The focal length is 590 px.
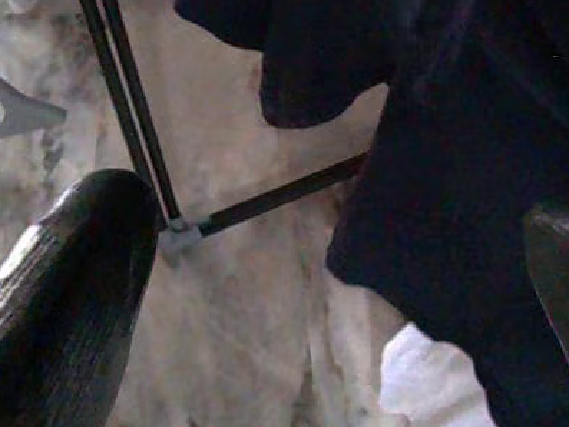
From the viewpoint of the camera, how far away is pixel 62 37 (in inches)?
41.10

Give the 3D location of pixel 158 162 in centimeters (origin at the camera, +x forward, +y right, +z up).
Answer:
(73.6, -15.8, 6.4)

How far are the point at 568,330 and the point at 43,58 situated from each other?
1077 millimetres

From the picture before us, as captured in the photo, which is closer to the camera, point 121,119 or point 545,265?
point 545,265

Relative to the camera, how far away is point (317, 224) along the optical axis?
2.879ft

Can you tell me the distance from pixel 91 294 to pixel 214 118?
908mm

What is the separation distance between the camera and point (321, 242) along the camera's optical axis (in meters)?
0.86

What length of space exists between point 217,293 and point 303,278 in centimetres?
12.1

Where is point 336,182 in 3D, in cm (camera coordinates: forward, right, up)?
(88.2, 7.8, 4.7)

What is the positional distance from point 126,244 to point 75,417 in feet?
0.08

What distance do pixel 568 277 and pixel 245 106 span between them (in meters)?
0.92

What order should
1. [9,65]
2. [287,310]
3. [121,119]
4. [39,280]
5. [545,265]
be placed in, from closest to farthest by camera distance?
1. [39,280]
2. [545,265]
3. [121,119]
4. [287,310]
5. [9,65]

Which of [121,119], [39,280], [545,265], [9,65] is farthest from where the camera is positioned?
[9,65]

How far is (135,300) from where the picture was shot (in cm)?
9.2

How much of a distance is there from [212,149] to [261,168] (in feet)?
0.28

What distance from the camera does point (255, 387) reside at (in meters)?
0.75

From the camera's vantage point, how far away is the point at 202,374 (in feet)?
2.48

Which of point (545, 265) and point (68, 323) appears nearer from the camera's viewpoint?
point (68, 323)

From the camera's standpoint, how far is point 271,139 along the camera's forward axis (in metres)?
0.94

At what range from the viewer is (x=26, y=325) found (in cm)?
6.2

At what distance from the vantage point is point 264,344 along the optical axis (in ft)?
2.56

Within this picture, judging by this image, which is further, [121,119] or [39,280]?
[121,119]

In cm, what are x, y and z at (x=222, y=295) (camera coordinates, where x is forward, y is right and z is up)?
(81.1, -8.4, -11.2)
